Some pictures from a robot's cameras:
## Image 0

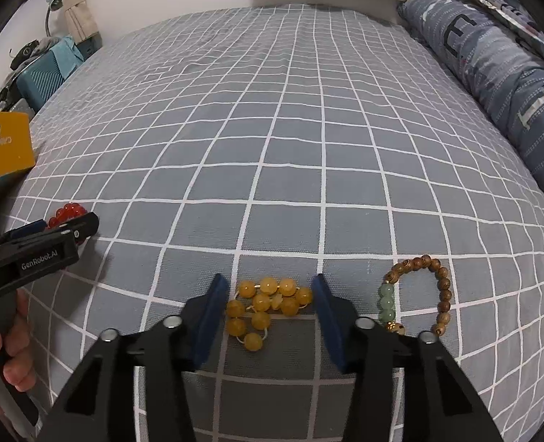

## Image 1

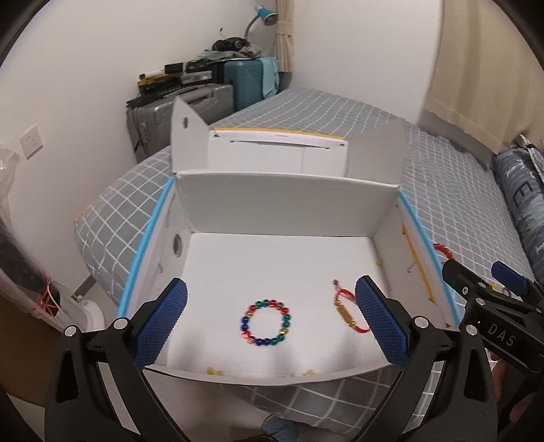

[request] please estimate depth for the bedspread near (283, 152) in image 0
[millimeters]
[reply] 180
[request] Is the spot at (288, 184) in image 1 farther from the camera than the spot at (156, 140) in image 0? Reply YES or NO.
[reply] YES
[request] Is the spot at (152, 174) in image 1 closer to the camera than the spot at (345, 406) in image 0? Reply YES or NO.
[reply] NO
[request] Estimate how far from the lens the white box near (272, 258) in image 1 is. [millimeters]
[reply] 320
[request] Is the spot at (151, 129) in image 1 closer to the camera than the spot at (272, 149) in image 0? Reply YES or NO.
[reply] NO
